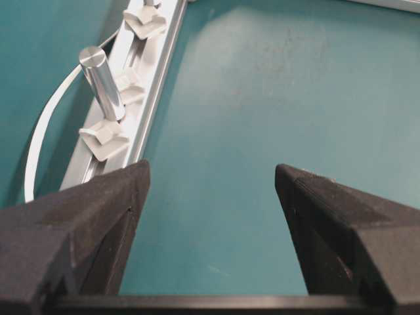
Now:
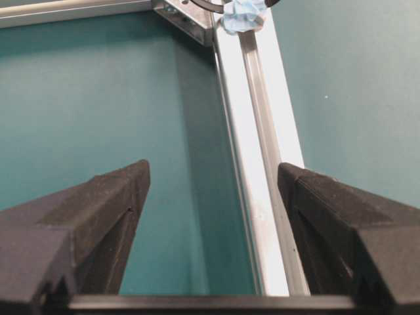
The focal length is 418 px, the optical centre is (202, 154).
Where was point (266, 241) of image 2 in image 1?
out of view
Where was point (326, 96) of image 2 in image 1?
out of view
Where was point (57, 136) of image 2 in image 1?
[397, 90]
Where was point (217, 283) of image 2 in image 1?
out of view
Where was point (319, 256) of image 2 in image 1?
on the gripper
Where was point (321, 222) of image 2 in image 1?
on the gripper
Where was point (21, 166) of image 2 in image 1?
[366, 102]
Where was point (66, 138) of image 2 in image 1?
[404, 93]
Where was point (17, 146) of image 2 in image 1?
[364, 87]
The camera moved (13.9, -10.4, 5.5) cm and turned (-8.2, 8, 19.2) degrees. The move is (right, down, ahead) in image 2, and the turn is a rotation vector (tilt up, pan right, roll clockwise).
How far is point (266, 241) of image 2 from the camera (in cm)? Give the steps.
Same point in image 1: out of view, so can't triangulate
Estimated depth ≈ 18.0 cm
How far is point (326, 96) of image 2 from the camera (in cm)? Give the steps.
Same point in image 1: out of view, so can't triangulate
Estimated depth ≈ 22.8 cm
